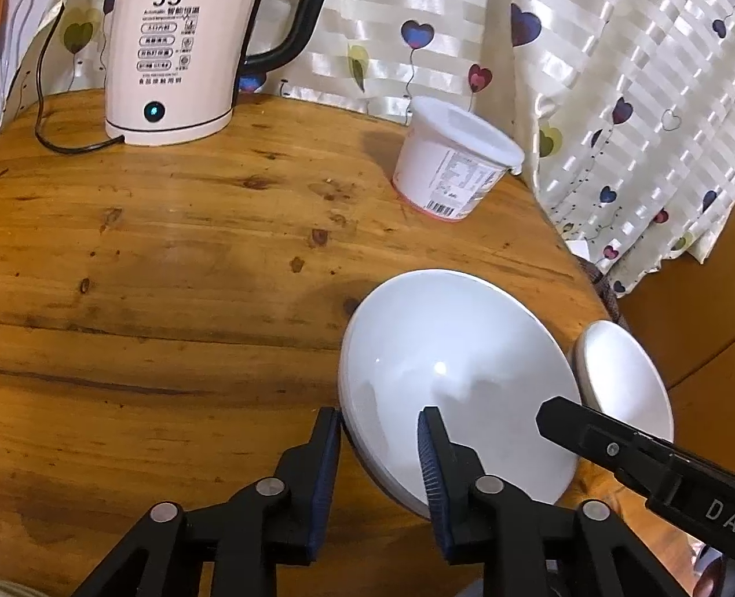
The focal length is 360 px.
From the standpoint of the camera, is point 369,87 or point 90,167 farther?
point 369,87

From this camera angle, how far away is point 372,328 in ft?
0.478

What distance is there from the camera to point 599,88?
1.338ft

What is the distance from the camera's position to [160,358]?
0.531ft

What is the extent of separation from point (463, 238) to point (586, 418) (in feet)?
0.777

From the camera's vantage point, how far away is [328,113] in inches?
16.72

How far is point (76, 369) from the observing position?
0.451 feet

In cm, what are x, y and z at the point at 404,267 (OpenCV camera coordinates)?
(2.8, -2.4, 27.1)

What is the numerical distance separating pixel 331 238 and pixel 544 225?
12.88 inches

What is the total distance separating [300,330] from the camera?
0.670 ft

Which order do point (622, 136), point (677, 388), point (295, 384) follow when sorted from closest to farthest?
point (295, 384) < point (622, 136) < point (677, 388)

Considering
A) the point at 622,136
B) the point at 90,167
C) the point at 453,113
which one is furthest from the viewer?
the point at 622,136

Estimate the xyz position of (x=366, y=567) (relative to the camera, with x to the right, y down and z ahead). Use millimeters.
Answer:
(-1, 124, 131)

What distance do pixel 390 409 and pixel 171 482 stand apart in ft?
0.350

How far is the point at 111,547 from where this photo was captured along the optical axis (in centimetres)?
9.5

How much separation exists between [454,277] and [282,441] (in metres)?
0.114

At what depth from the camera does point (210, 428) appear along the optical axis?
150 mm

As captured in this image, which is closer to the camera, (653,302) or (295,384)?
(295,384)

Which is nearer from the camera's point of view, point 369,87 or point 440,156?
point 440,156

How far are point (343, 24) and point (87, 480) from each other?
0.517 m

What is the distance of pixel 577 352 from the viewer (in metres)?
0.191

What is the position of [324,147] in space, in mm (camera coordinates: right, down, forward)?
(-47, -161, 355)

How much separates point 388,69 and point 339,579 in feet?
1.841
